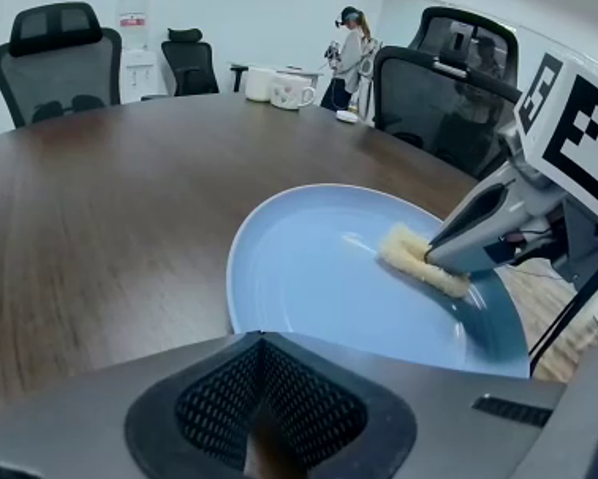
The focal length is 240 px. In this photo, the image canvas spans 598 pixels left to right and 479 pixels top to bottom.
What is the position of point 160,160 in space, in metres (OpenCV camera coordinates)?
(-0.193, -0.111, 0.289)

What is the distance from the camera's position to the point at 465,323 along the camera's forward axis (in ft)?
0.640

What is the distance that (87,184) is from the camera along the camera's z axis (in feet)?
0.711

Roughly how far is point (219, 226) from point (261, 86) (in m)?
0.589

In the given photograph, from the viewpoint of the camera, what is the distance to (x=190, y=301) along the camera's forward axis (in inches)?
6.26

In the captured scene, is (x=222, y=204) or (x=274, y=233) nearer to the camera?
(x=274, y=233)

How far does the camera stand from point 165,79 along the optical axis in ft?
6.092

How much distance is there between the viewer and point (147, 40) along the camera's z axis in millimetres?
1533

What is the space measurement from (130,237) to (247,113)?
470 millimetres

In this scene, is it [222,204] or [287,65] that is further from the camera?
[287,65]

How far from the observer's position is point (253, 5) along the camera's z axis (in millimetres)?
2106

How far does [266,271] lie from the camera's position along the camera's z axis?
0.185 m

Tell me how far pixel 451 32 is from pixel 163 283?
881 millimetres

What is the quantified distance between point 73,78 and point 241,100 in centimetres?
75.0

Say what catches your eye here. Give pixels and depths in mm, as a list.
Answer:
- plate [320, 271]: 207 mm

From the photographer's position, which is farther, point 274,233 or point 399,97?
point 399,97

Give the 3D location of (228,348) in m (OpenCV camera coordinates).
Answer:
(-0.028, 0.046, 0.092)

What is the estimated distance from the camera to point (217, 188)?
26.8 centimetres
